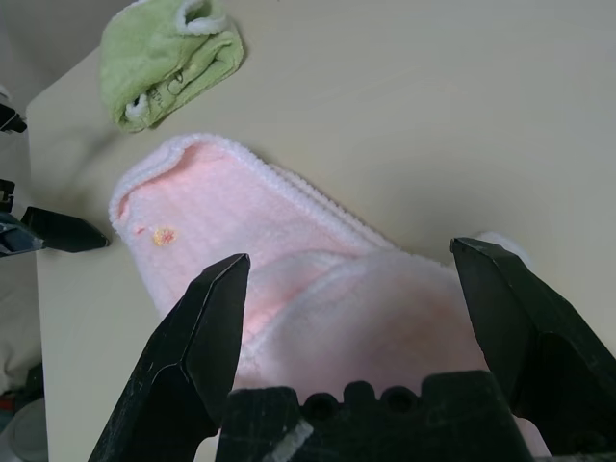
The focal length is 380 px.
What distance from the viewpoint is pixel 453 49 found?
284 mm

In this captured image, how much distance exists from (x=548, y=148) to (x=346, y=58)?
0.18 meters

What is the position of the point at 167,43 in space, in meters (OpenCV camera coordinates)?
(-0.131, -0.182, 0.365)

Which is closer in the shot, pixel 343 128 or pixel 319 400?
pixel 319 400

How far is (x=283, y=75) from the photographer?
34.3cm

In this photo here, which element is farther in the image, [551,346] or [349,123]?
[349,123]

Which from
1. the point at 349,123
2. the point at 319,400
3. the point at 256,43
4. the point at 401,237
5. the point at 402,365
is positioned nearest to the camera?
the point at 319,400

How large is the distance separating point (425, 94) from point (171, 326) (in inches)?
9.60

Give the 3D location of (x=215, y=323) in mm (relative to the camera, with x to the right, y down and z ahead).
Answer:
(-22, 23, 95)

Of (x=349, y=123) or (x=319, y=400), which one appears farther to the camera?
(x=349, y=123)

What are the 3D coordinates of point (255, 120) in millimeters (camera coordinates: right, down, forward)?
(-39, -92, 315)

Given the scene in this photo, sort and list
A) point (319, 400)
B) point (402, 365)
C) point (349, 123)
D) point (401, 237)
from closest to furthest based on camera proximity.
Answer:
point (319, 400) < point (402, 365) < point (401, 237) < point (349, 123)

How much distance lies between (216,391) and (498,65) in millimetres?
274

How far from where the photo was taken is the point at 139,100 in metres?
0.38

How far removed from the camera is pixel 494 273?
3.82 inches

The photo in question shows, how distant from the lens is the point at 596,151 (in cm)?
19.8

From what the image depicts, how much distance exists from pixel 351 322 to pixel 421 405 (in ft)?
0.34

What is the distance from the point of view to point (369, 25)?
13.53 inches

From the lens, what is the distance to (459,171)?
0.22m

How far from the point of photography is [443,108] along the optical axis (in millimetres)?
252

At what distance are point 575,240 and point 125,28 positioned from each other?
1.420ft

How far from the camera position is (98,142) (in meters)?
0.39

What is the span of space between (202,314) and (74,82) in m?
0.56
